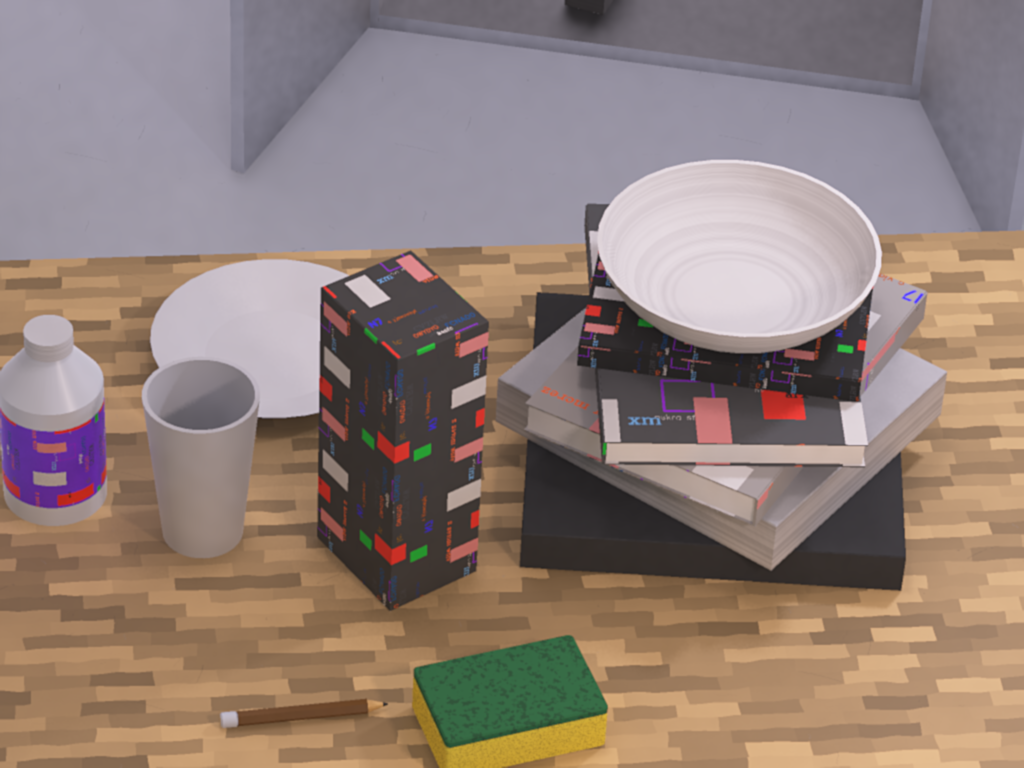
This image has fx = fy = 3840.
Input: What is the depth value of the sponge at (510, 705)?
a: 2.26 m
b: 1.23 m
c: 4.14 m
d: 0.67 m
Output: a
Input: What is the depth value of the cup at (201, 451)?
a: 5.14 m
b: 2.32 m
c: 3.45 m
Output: b
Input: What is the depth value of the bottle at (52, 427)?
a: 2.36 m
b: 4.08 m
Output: a
